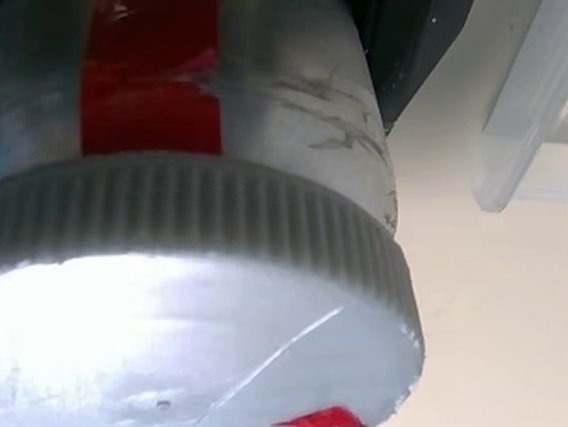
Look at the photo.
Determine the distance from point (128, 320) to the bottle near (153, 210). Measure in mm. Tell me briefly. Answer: About 11 mm.
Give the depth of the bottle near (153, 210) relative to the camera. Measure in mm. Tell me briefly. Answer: It's roughly 55 mm from the lens.
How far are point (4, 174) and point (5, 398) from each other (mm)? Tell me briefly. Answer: I get 25 mm.
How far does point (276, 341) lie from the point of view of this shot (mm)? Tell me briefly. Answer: I'd say 64 mm.
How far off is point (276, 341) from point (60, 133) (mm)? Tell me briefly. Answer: Best guess: 28 mm.
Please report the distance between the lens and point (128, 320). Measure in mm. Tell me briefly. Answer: Its depth is about 60 mm.
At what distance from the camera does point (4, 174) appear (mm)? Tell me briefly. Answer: Looks like 61 mm.
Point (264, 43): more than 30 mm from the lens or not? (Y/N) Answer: Y
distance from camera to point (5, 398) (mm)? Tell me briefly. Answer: Looks like 69 mm.
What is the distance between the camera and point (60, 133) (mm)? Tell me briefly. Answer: 61 mm, roughly.
